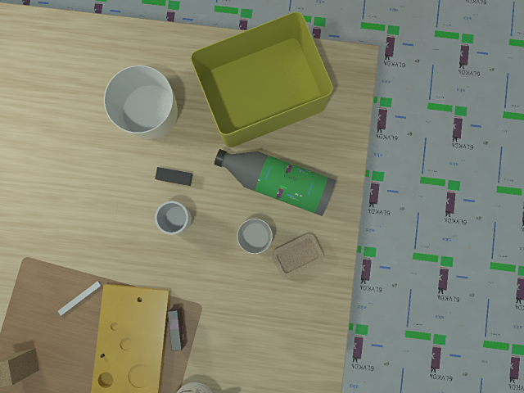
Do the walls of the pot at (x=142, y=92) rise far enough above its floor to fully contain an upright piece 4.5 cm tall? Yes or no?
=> yes
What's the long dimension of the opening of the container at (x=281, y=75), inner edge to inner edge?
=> about 19.7 cm
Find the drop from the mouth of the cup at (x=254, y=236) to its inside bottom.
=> about 4.5 cm
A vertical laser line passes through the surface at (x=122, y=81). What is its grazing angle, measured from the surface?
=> about 4 deg
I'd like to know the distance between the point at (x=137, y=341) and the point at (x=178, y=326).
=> about 8.3 cm
